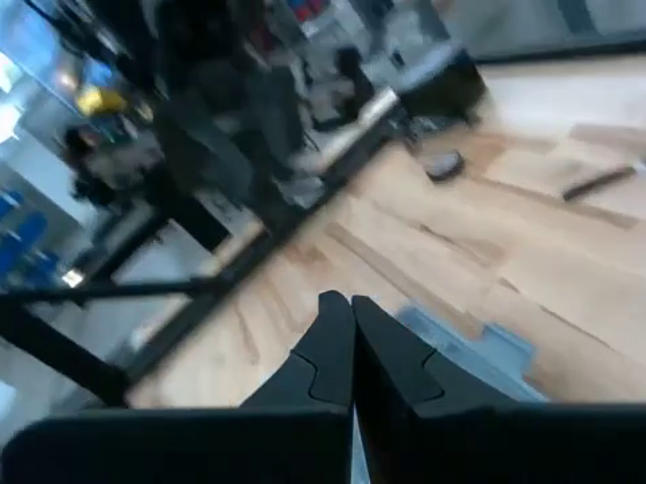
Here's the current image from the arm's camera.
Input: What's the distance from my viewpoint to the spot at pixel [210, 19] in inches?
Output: Approx. 9.5 inches
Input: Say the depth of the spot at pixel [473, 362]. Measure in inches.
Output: Approx. 11.9 inches
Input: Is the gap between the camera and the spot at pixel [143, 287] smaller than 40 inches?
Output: Yes
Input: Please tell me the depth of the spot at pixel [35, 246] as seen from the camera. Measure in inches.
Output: Approx. 178.1 inches
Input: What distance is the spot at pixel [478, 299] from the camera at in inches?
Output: Approx. 14.1 inches
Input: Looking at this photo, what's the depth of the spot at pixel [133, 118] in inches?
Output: Approx. 10.1 inches
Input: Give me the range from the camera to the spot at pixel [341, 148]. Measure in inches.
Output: Approx. 29.3 inches
